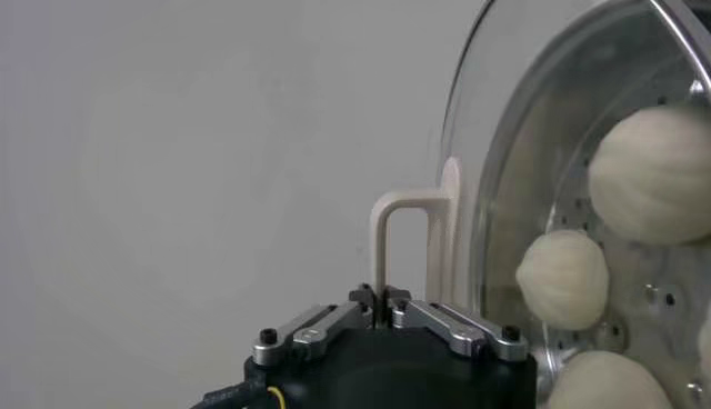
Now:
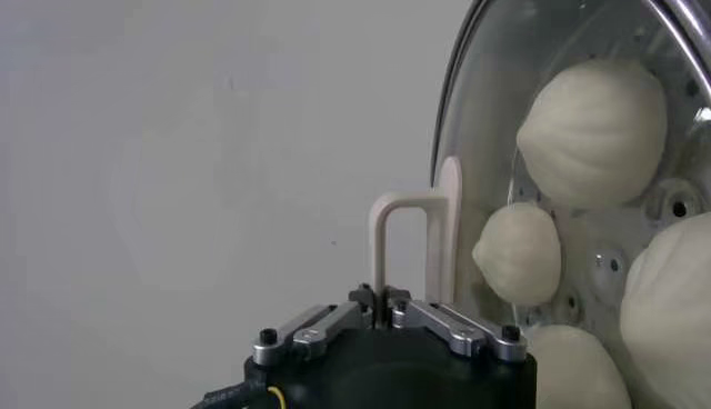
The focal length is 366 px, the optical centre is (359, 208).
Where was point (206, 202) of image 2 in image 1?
[242, 194]
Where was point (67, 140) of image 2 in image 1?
[116, 119]
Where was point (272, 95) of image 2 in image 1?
[320, 97]
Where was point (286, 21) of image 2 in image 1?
[342, 28]
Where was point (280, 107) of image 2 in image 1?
[326, 109]
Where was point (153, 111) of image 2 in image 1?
[203, 100]
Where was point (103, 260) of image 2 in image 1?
[135, 239]
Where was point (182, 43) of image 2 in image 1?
[240, 38]
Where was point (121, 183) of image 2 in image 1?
[163, 167]
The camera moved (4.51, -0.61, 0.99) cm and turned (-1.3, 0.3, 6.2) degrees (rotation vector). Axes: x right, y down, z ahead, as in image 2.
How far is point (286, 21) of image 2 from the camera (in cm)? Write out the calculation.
Same point in image 1: (342, 28)
Lens distortion: small
Without the rotation = (342, 28) rotated by (1.3, -0.3, -6.2) degrees = (320, 21)
Shift in x = 320 - 286 = 34 px
Pixels from centre = 320 - 359 = -39 px
Depth = (focal length * move right - pixels from centre * move ahead) / shift = (366 * 4.51 - (-39) * 0.99) / 34 = (1650.66 - (-38.61)) / 34 = 1689.27 / 34 = 49.7 cm
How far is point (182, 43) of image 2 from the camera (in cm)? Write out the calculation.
Same point in image 1: (240, 38)
Lens distortion: small
Without the rotation = (240, 38) rotated by (1.3, -0.3, -6.2) degrees = (218, 42)
Shift in x = 218 - 182 = 36 px
Pixels from centre = 218 - 359 = -141 px
Depth = (focal length * move right - pixels from centre * move ahead) / shift = (366 * 4.51 - (-141) * 0.99) / 36 = (1650.66 - (-139.59)) / 36 = 1790.25 / 36 = 49.7 cm
